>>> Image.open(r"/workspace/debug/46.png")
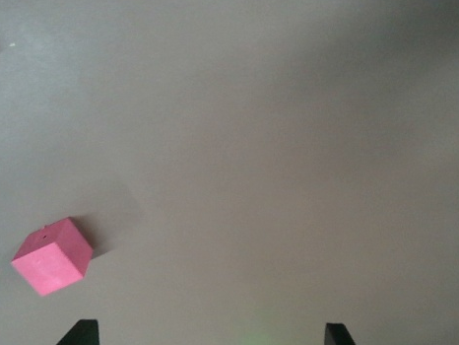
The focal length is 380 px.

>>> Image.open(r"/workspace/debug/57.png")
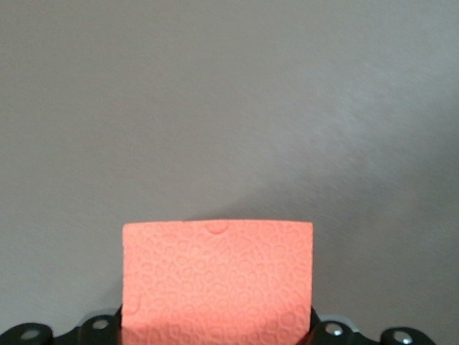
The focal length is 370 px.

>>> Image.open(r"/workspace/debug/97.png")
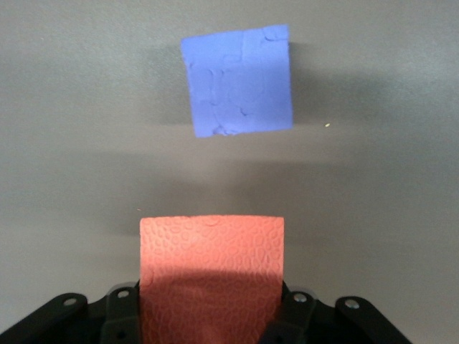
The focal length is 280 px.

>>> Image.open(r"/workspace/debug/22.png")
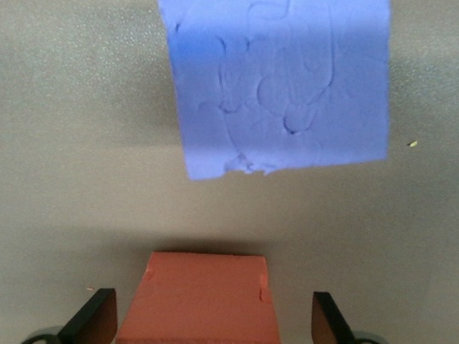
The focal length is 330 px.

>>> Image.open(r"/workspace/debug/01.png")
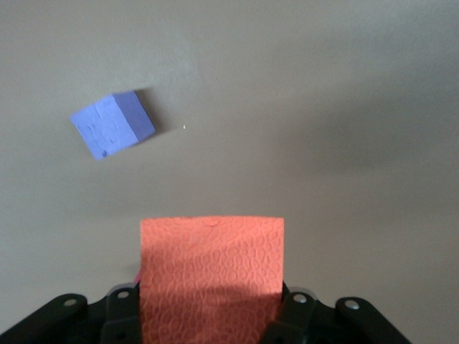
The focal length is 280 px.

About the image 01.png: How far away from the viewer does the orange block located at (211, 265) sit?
Looking through the camera, the orange block located at (211, 265) is about 11.4 centimetres away.
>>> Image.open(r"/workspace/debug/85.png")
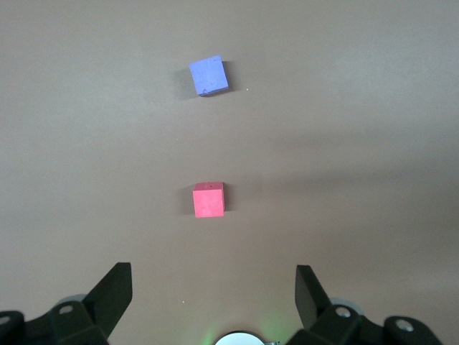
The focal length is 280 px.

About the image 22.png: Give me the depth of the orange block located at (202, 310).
Along the camera's viewing axis, the orange block located at (202, 310) is 13.3 centimetres out.
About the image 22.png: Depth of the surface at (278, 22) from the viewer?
The surface at (278, 22) has a depth from the camera of 9.1 centimetres.
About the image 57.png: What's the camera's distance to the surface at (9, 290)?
The depth of the surface at (9, 290) is 18.1 centimetres.
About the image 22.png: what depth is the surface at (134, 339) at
The picture puts the surface at (134, 339) at a depth of 11.6 centimetres.
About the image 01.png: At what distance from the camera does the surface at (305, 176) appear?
The scene depth at the surface at (305, 176) is 37.9 centimetres.
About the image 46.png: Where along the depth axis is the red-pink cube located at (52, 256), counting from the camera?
From the lens, the red-pink cube located at (52, 256) is about 44.4 centimetres away.
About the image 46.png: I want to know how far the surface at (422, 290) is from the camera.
From the lens, the surface at (422, 290) is about 61.1 centimetres away.
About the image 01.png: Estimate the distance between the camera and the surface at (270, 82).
The surface at (270, 82) appears at a camera distance of 33.9 centimetres.
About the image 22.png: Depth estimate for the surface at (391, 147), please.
The camera sees the surface at (391, 147) at a depth of 15.9 centimetres.
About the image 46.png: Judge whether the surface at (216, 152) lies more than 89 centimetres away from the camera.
Nope
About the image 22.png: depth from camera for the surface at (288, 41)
From where the picture was taken, the surface at (288, 41) is about 9.2 centimetres away.
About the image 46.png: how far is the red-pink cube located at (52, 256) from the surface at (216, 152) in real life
The surface at (216, 152) and the red-pink cube located at (52, 256) sit about 23.2 centimetres from each other.
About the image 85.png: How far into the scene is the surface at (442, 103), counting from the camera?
The camera sees the surface at (442, 103) at a depth of 59.4 centimetres.
